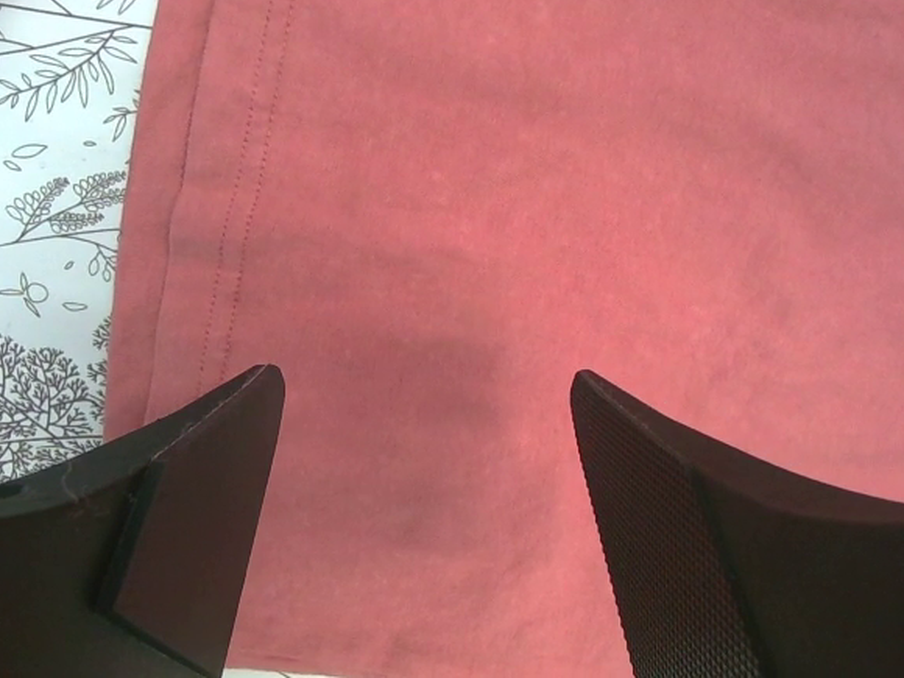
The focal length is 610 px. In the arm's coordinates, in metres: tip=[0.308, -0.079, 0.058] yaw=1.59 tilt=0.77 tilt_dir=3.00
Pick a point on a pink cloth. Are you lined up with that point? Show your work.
Pink cloth: at (451, 170)
Spot straight below the gripper: (403, 353)
Offset right in the picture ≈ 0.014 m
Offset up in the picture ≈ 0.056 m
Picture right, in the arm's axes = (cos(yaw), sin(yaw)) = (cos(1.59), sin(1.59)) = (-0.019, 1.000)
Picture up, in the arm's axes = (-sin(yaw), cos(yaw)) = (-1.000, -0.019)
Move = offset right × picture right + offset up × picture up = 0.014 × (-0.019, 1.000) + 0.056 × (-1.000, -0.019) = (-0.056, 0.013) m
Goal = tip + move = (0.308, -0.079) + (-0.056, 0.013) = (0.252, -0.066) m
Length of the move = √((-0.056)² + 0.013²) = 0.057 m
Lined up (within 0.02 m)? 0.057 ≥ 0.02, so no
